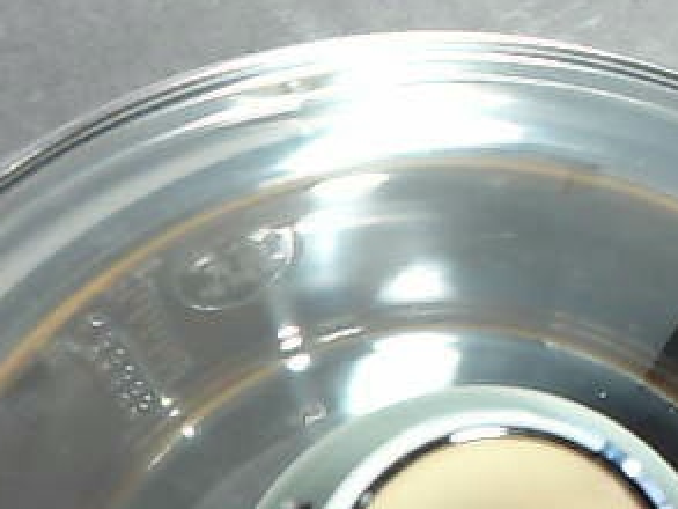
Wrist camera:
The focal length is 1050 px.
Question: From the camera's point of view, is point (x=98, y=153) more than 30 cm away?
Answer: no

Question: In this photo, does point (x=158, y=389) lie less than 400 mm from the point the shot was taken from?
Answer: yes

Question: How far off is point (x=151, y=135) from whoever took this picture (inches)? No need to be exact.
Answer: 8 in

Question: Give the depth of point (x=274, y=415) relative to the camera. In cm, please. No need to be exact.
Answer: 22 cm

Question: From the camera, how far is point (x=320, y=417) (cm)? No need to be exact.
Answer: 22 cm

